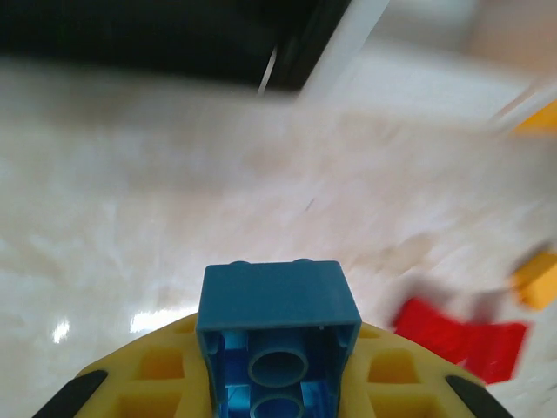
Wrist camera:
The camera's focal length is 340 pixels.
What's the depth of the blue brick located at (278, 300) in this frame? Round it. 7 centimetres
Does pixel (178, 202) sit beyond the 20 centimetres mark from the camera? no
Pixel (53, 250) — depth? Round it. 15 centimetres
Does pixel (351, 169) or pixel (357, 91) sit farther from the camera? pixel (351, 169)
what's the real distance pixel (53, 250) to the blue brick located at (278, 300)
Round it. 13 centimetres
